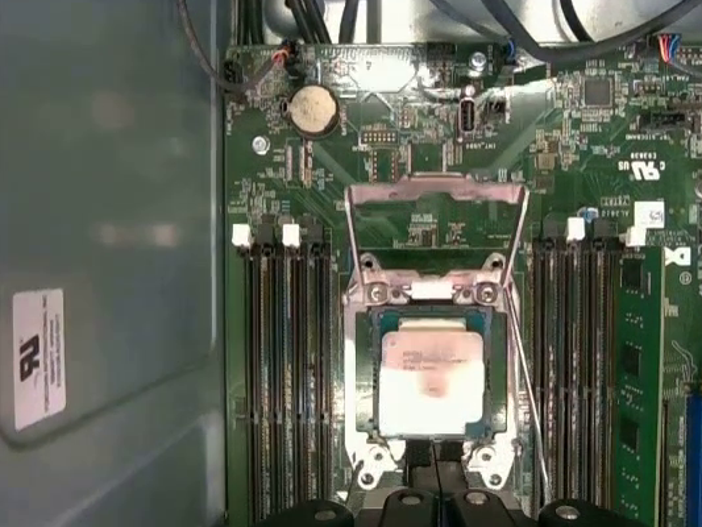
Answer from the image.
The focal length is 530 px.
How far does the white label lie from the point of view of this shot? In camera coordinates, the white label has a depth of 11.9cm.
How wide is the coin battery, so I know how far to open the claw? The true width of the coin battery is 2.3cm.
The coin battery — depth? The depth of the coin battery is 22.1cm.
